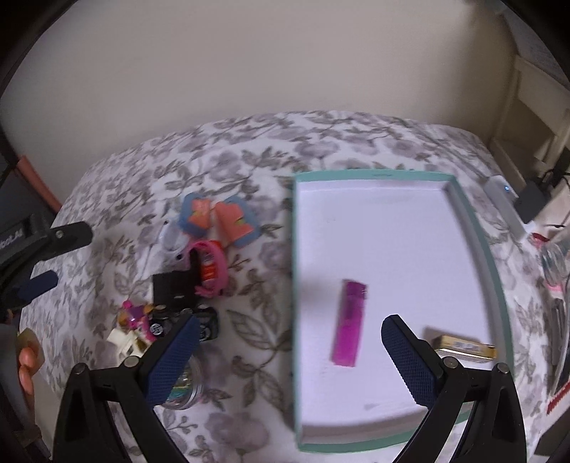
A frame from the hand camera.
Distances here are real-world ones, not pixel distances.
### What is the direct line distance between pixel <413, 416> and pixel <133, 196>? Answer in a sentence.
A straight line from pixel <413, 416> to pixel <133, 196> would be 549 millimeters long.

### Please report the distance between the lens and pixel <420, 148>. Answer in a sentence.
Pixel <420, 148> is at a depth of 308 millimeters.

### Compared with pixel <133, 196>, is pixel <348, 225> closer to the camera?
Yes.

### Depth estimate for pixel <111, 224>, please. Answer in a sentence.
Pixel <111, 224> has a depth from the camera of 325 millimeters.

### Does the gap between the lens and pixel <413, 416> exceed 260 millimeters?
No.

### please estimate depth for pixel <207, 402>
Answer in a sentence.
Measured from the camera, pixel <207, 402> is 171 millimeters away.

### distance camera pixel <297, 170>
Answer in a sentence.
Pixel <297, 170> has a depth from the camera of 305 millimeters.

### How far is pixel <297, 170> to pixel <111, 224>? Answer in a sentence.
A string stretched from pixel <297, 170> to pixel <111, 224> would measure 368 millimeters.

